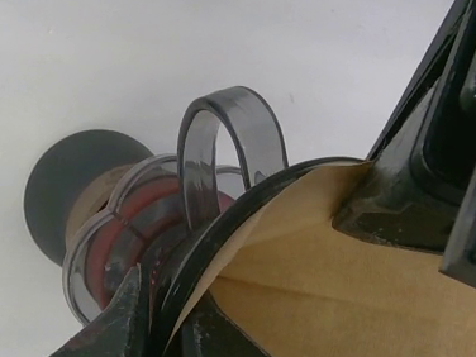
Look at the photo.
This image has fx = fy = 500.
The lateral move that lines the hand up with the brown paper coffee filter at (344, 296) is 5.5 centimeters right.
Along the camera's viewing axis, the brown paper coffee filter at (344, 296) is 15.5 centimeters out.
